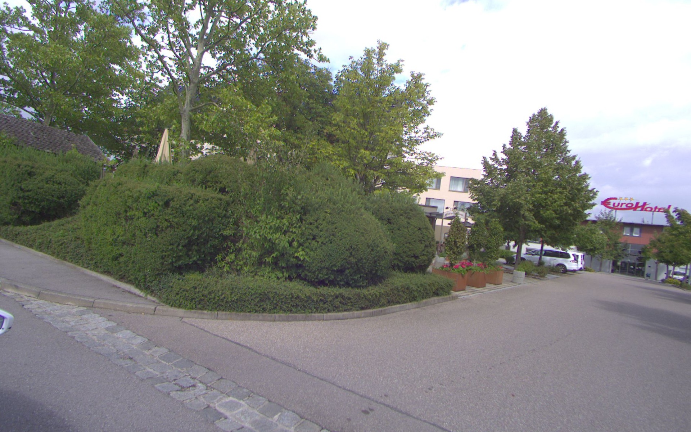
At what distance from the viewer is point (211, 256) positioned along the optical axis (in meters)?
5.46

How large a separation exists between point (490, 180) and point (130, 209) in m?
19.4

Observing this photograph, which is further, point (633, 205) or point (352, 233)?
point (633, 205)

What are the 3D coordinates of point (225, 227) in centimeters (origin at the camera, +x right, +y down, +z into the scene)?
(-188, 3, 547)

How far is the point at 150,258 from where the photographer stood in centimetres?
488

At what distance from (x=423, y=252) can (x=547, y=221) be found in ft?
49.4

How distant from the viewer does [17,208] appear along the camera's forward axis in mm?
7601

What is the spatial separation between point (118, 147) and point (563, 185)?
27.3 metres

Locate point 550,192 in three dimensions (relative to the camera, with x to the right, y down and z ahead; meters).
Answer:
(10.41, -1.61, 18.20)

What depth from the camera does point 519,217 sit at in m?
19.0

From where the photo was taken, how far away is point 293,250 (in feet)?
17.9

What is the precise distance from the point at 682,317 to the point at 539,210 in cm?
901

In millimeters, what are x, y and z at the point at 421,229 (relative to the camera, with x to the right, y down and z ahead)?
(1707, 90, 8177)

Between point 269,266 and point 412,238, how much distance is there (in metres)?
3.44

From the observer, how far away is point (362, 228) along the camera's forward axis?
227 inches

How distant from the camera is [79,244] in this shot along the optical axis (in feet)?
20.7

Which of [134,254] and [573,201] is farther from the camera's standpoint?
[573,201]

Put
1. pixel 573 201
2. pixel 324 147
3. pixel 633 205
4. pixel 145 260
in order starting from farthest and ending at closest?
pixel 633 205
pixel 573 201
pixel 324 147
pixel 145 260

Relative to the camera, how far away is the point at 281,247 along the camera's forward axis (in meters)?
5.24

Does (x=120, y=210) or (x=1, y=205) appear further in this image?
(x=1, y=205)

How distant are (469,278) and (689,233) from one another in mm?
25968

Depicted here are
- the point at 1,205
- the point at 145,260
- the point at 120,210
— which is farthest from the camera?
the point at 1,205

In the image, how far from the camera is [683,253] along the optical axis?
29902mm
